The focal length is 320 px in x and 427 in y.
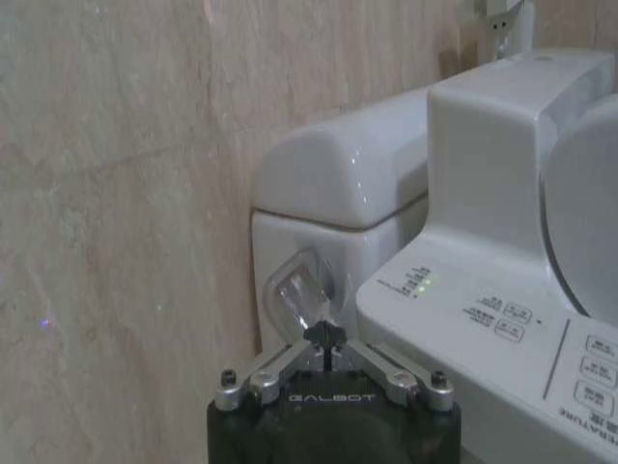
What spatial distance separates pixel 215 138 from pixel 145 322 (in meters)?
0.14

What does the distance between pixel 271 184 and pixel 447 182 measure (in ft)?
0.51

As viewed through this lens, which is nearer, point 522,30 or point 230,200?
point 230,200

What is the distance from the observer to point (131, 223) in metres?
0.24

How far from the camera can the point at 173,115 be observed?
26.2 centimetres

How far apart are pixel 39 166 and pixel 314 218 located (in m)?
0.20

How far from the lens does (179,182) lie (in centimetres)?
26.8

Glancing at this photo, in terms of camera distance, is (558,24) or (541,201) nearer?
(541,201)

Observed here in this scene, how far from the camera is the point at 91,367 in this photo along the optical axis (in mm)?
232

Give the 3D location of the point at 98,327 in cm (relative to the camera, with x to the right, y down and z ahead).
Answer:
(-15.7, 5.0, 23.4)

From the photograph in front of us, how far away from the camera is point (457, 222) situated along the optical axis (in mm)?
240

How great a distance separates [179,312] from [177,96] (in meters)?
0.14

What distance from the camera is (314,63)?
1.257 feet

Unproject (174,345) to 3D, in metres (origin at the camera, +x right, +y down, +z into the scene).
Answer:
(-0.119, 0.072, 0.277)

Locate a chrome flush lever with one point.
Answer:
(300, 287)

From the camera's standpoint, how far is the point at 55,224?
0.21 metres

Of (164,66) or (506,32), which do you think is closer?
(164,66)

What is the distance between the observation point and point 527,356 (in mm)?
166
